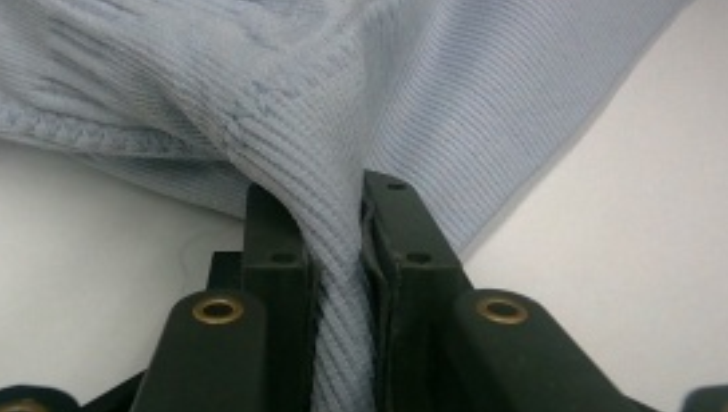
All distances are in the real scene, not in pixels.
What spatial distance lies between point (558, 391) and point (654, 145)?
0.10 meters

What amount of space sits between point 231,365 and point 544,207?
8.7 cm

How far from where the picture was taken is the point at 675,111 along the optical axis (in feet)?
0.48

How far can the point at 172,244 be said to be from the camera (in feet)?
0.37

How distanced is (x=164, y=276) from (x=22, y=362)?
0.100 ft

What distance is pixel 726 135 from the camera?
0.477 ft

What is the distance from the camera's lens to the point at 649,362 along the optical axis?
11.7 cm

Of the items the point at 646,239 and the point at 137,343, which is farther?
the point at 646,239

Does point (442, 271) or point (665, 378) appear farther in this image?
point (665, 378)

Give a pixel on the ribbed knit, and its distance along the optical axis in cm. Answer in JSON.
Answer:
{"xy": [333, 325], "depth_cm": 8.9}

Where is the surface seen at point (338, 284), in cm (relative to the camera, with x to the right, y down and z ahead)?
(-0.4, 1.2, 9.1)

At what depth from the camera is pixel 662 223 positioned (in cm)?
13.2

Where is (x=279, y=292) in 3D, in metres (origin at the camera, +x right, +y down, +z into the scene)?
(-0.012, 0.012, 0.081)

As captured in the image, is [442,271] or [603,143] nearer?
[442,271]

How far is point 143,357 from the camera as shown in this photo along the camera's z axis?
103mm

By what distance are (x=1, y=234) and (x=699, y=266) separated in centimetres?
14.3

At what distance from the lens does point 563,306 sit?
0.12m

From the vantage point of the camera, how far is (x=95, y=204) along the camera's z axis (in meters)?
0.12
